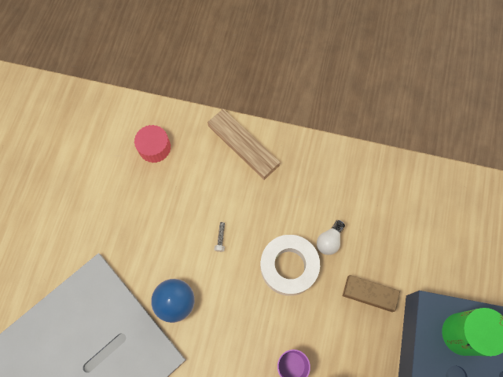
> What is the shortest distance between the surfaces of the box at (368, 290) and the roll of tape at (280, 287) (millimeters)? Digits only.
31
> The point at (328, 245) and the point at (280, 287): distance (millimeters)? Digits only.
65
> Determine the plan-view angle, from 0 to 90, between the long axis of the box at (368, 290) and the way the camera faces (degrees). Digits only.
70
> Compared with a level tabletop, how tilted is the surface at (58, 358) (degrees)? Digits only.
0
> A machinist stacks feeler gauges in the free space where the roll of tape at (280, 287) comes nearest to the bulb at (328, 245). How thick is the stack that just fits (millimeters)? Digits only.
4
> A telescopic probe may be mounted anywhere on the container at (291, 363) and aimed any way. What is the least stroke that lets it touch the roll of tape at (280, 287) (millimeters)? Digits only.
54
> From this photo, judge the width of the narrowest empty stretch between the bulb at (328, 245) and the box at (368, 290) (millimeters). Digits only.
26
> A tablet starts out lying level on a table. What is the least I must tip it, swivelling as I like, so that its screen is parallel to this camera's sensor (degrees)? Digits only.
18
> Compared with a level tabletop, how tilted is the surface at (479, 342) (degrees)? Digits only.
0
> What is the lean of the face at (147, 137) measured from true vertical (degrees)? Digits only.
90
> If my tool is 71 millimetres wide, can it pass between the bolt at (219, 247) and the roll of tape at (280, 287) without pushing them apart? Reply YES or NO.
NO
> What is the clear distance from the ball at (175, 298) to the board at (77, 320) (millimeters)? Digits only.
9
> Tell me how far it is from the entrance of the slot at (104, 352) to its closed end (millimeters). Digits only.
5
